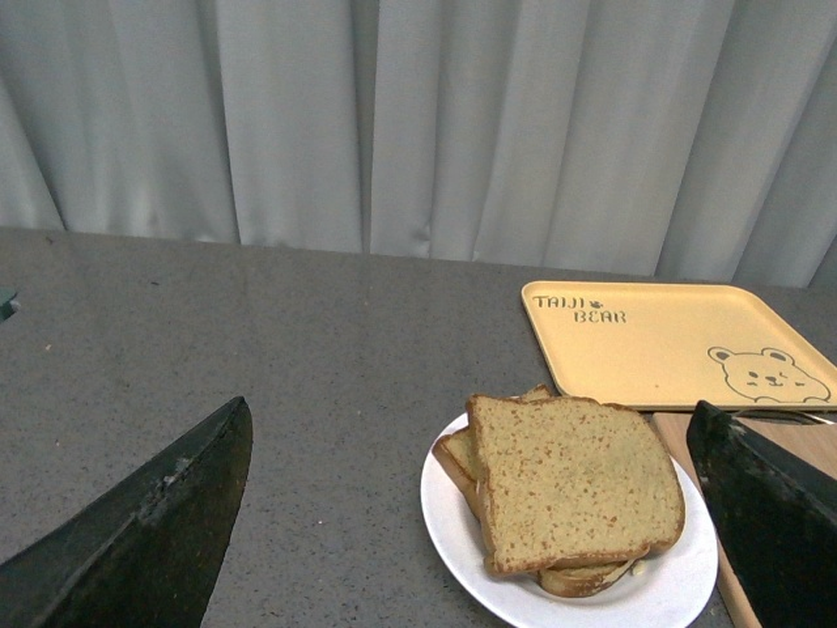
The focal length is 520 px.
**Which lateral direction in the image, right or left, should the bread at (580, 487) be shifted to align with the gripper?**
Left.

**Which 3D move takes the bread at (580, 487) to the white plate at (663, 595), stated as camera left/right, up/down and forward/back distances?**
4.5 cm to the right, 6.0 cm down, 2.2 cm back.

